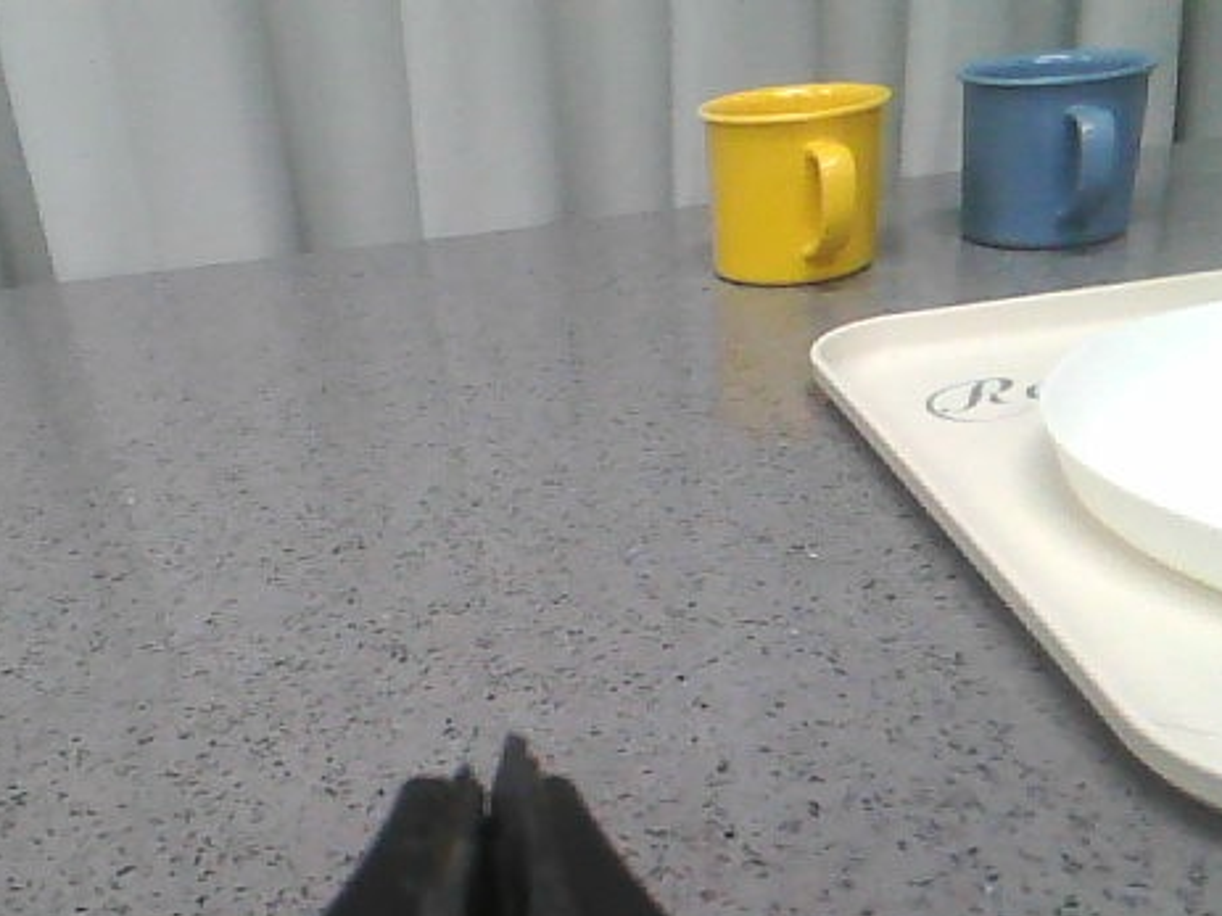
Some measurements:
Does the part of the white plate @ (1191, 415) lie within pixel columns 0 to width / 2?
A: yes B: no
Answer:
B
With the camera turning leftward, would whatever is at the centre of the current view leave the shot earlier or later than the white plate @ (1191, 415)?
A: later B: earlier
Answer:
A
